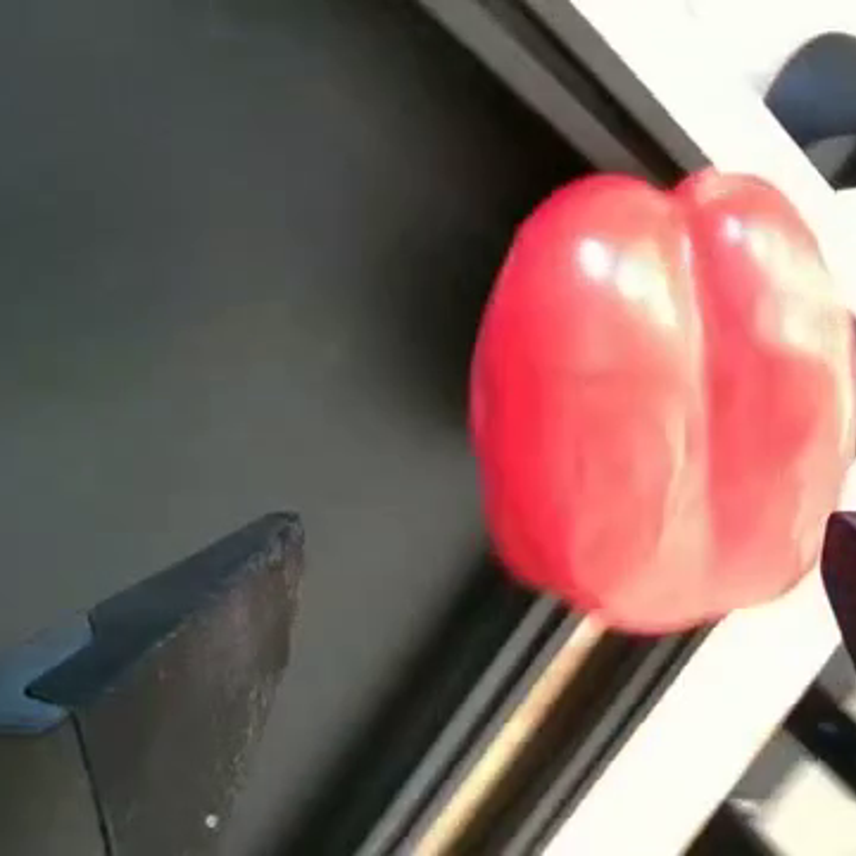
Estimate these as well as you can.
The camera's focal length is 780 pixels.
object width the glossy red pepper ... 3.7 inches
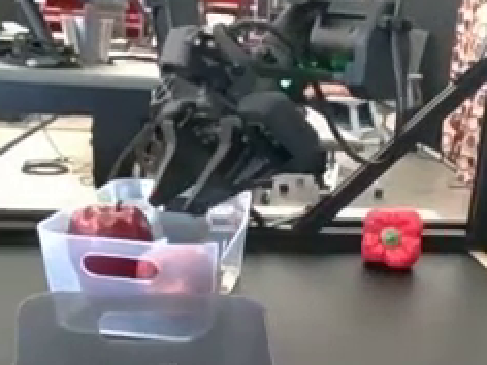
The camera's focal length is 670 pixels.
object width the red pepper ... 2.4 inches
